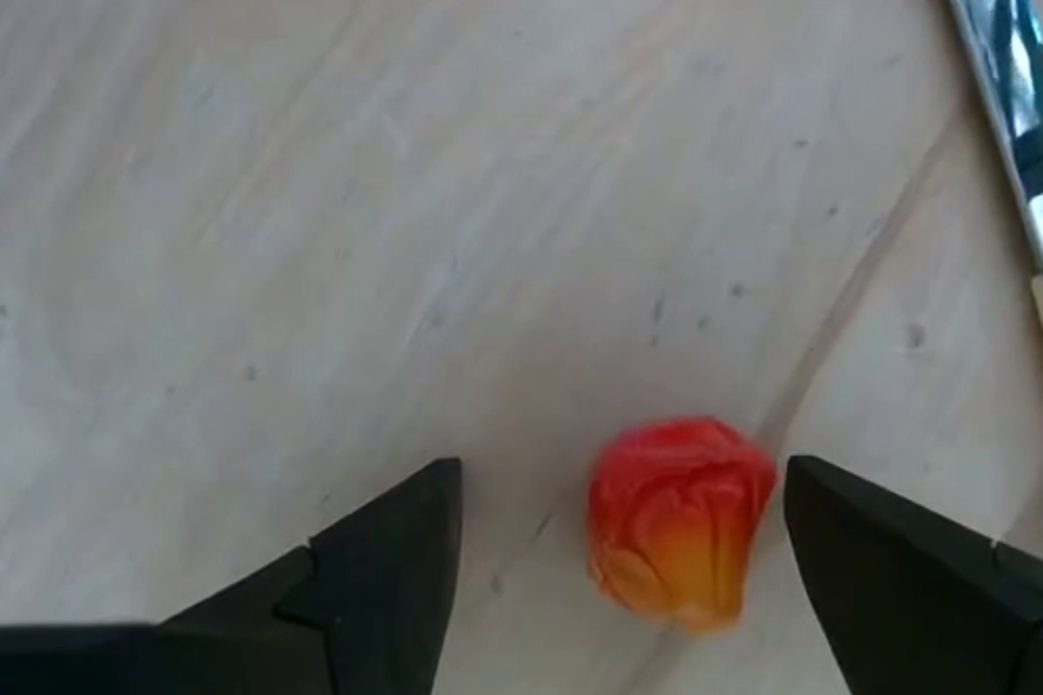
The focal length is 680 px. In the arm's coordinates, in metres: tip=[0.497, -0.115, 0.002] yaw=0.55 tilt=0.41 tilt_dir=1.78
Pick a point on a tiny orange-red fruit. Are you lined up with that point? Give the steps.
Tiny orange-red fruit: at (680, 517)
Spot straight below the gripper: (619, 479)
Gap right in the picture ≈ 0.003 m
Gap up in the picture ≈ -0.003 m
Picture right, in the arm's axes = (cos(yaw), sin(yaw)) = (cos(0.55), sin(0.55)) = (0.853, 0.523)
Picture up, in the arm's axes = (-sin(yaw), cos(yaw)) = (-0.523, 0.853)
Move = gap right × picture right + gap up × picture up = 0.003 × (0.853, 0.523) + (-0.003) × (-0.523, 0.853) = (0.004, -0.001) m
New position = tip + move = (0.497, -0.115) + (0.004, -0.001) = (0.501, -0.116) m
Distance to move = √(0.004² + (-0.001)²) = 0.004 m
Lined up (within 0.02 m)? 0.004 < 0.02, so yes
